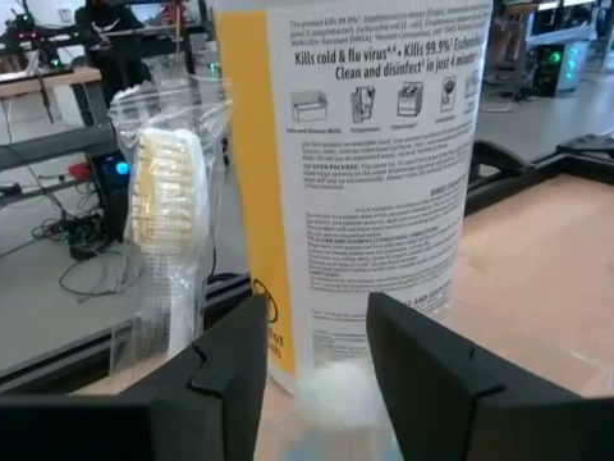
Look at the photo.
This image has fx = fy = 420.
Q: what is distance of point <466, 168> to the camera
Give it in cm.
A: Around 16.7 cm.
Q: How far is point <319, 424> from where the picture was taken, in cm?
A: The depth is 20.7 cm.
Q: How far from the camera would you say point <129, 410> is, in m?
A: Maybe 0.034 m.
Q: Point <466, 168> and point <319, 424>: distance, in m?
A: The distance is about 0.139 m.
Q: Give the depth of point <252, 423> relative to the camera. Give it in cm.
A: Maybe 8.3 cm.
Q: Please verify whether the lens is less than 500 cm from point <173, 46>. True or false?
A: true
